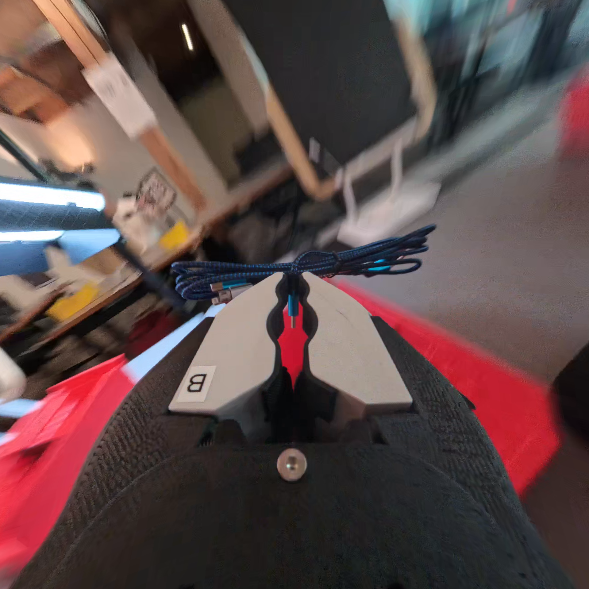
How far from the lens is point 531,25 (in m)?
1.96

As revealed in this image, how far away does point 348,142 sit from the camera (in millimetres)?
535

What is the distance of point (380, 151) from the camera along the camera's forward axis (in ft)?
1.80

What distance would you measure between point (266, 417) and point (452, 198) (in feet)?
2.24

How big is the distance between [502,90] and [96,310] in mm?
4526

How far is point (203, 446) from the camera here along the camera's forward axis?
5.3cm

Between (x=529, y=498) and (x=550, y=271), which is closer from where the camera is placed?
(x=529, y=498)

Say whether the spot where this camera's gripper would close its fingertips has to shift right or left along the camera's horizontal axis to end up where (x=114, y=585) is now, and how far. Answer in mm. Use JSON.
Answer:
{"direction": "left", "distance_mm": 26}

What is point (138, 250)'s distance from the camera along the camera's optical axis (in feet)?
5.64

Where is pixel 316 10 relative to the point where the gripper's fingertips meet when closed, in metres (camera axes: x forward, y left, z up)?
(0.327, -0.043, 0.530)

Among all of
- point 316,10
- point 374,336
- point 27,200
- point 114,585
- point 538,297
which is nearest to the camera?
point 114,585

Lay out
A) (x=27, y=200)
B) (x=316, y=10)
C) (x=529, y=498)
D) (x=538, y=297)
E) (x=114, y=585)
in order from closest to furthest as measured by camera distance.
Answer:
1. (x=114, y=585)
2. (x=529, y=498)
3. (x=538, y=297)
4. (x=27, y=200)
5. (x=316, y=10)

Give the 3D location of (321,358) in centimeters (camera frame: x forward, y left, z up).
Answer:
(7.8, -0.8, -2.0)

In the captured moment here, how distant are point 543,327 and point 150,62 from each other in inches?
288.95

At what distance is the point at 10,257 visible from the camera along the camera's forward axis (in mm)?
544

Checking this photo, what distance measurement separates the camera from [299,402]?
0.29 m

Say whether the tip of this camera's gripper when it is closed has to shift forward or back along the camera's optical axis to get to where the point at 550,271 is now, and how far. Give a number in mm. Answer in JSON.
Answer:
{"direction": "forward", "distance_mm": 196}

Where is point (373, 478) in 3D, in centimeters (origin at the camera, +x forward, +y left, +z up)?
(4.7, -1.5, -3.5)

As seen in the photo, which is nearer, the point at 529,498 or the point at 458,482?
the point at 458,482

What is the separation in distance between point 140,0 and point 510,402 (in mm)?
6902

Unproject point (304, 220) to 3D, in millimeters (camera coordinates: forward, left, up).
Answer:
(2410, -94, 720)

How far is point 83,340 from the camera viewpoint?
197.6 cm

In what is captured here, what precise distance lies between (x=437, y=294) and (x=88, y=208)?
69.1 centimetres

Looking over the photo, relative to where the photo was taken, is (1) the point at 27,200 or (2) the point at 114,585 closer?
(2) the point at 114,585

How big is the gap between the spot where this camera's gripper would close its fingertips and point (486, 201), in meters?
0.57

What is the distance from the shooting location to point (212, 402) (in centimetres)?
6.5

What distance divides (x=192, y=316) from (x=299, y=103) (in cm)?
66.6
